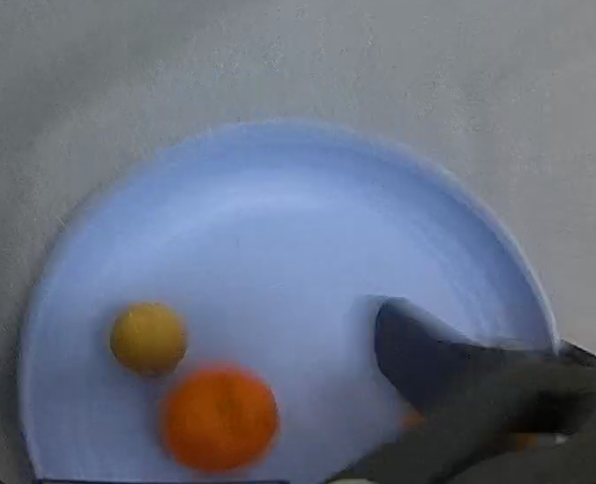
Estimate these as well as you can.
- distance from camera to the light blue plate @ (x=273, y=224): 25.9 cm
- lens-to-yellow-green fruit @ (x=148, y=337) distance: 21.5 cm
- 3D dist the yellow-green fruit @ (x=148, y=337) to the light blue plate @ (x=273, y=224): 7.1 cm
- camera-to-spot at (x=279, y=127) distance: 25.8 cm
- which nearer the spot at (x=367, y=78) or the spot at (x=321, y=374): The spot at (x=321, y=374)
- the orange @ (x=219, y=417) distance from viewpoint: 20.2 cm
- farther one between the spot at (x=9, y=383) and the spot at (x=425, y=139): The spot at (x=425, y=139)
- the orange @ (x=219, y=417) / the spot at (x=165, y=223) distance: 8.1 cm
